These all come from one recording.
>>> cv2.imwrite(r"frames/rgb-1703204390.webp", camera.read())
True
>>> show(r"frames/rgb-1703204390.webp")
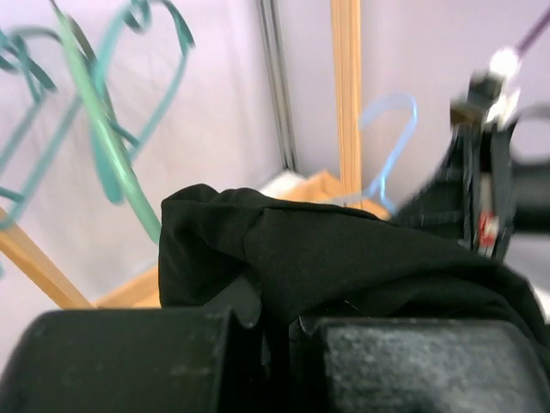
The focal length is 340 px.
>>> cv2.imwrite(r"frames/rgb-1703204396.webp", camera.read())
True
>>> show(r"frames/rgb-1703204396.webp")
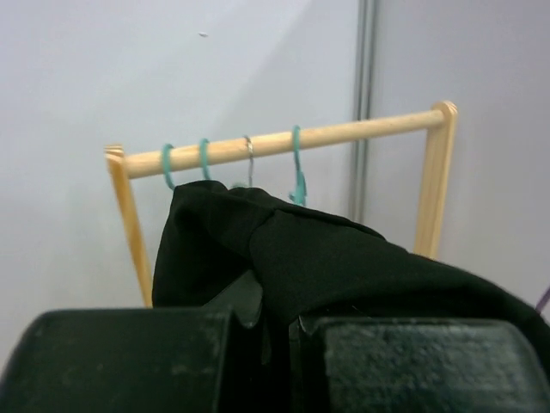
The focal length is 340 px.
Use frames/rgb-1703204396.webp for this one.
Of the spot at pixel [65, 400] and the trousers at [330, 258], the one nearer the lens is the spot at pixel [65, 400].
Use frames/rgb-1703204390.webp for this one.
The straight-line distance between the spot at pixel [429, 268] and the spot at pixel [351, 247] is 22 mm.
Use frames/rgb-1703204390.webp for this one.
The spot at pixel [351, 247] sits 98 mm from the camera.
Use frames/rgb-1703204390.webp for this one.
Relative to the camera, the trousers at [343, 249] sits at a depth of 98 mm.
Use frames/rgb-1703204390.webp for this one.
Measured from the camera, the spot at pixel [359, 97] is 557 mm away.
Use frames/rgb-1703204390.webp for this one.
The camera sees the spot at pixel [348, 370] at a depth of 30 mm.
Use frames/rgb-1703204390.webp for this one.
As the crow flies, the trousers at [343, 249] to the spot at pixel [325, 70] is 669 mm.
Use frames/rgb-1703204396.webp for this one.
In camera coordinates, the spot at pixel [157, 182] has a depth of 594 mm.
